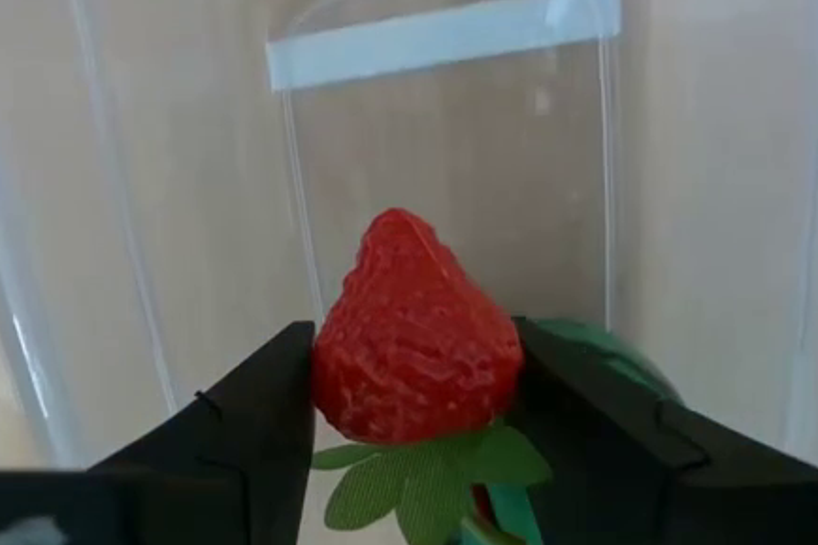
Guess how far the red strawberry at (417,359) is from the lens. (Unit: centimeters) Format: JSON
Answer: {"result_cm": 8.6}
Quick check: width of the red strawberry at (417,359)? (Unit: centimeters) Format: JSON
Answer: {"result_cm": 2.9}
